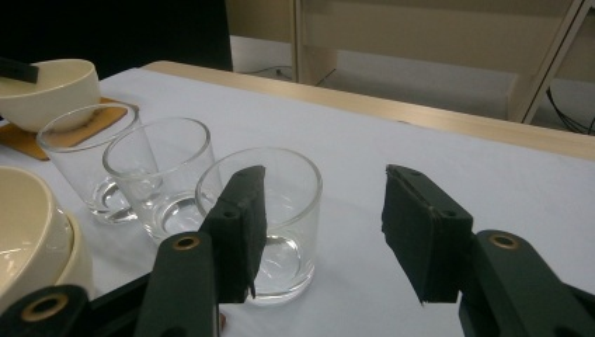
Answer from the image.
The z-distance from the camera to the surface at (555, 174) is 0.30m.
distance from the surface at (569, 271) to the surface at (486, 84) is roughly 2.20m
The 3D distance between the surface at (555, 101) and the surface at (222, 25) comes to 1.88m.
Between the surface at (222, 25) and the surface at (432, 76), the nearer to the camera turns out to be the surface at (222, 25).
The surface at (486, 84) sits 2.03m from the camera.
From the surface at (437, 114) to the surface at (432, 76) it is 1.98m.
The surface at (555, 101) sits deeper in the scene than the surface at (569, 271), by 1.52m.
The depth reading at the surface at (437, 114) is 0.44m.
